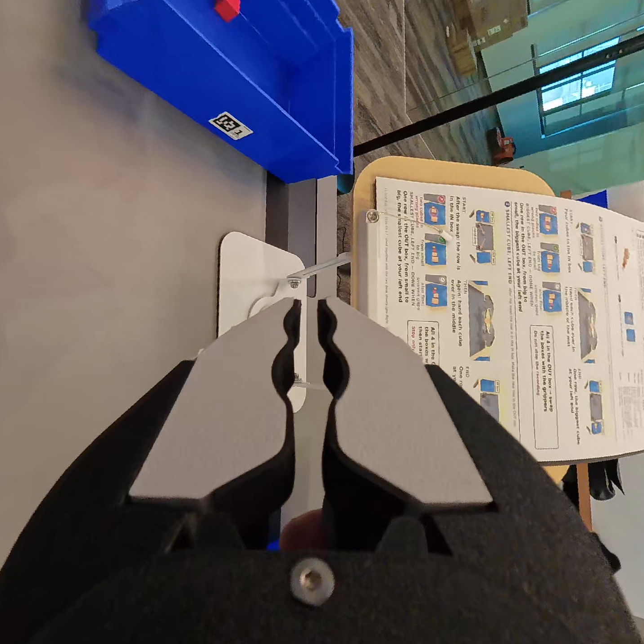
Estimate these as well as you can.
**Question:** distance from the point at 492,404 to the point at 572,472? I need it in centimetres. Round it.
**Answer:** 127 cm

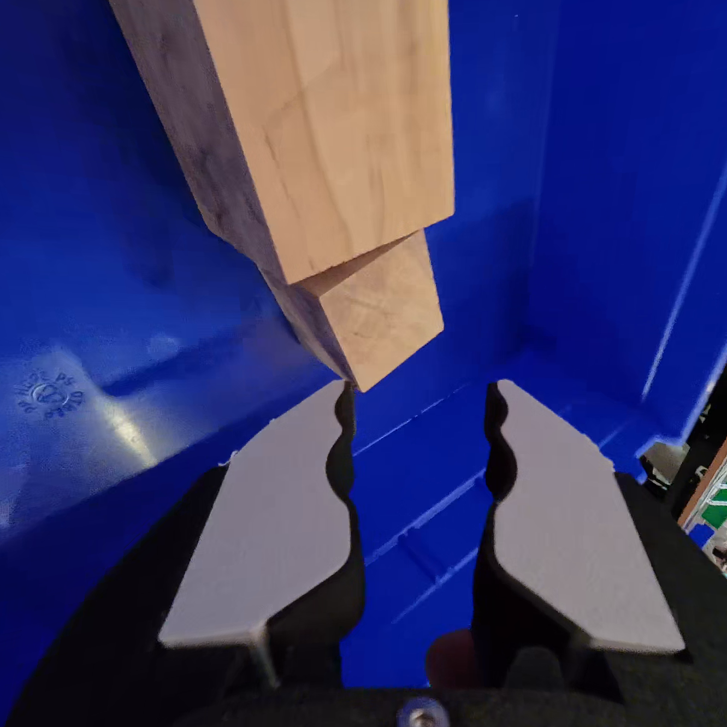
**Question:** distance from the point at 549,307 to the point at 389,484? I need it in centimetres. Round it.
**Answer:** 13 cm

